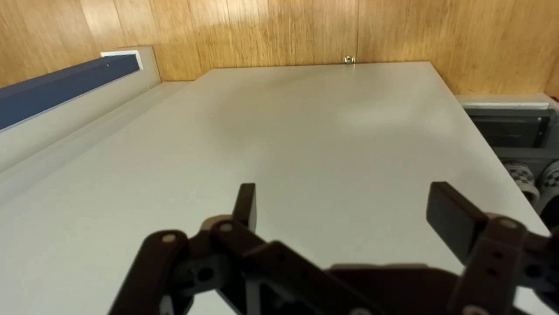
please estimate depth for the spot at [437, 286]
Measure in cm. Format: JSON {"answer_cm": 8.8}
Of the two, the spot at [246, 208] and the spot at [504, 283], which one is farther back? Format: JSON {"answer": "spot at [246, 208]"}
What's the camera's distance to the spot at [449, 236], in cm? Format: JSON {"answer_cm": 14.0}
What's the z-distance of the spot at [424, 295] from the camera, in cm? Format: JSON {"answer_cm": 8.5}
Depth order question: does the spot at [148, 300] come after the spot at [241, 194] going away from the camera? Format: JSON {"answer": false}
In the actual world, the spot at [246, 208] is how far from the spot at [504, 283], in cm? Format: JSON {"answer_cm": 8.8}
